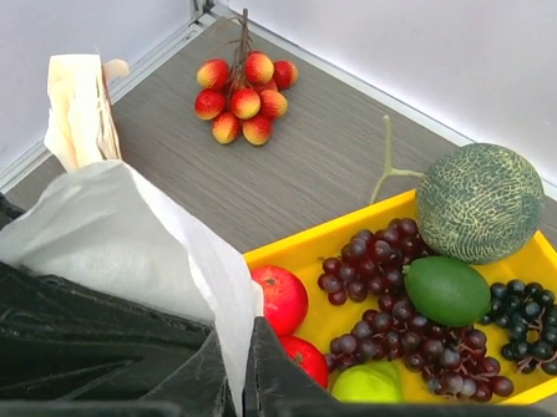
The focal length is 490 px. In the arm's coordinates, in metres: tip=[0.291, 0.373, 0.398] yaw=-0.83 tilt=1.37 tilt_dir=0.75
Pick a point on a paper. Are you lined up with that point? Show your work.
Paper: at (102, 230)
Spot straight below the gripper: (243, 327)
Offset right in the image ≈ -0.029 m
Offset up in the image ≈ 0.006 m
Image right, in the arm's axes = (cos(yaw), sin(yaw)) = (cos(-0.83), sin(-0.83)) = (0.675, -0.738)
Image up, in the arm's axes = (-sin(yaw), cos(yaw)) = (0.738, 0.675)
Move = offset right · image right + offset up · image up = -0.029 · (0.675, -0.738) + 0.006 · (0.738, 0.675) = (-0.015, 0.025) m
Target = tip + move = (0.291, 0.373) + (-0.015, 0.025) = (0.276, 0.398) m
Length of the move = √((-0.015)² + 0.025²) = 0.029 m
Lined up (within 0.02 m)? 0.029 ≥ 0.02, so no
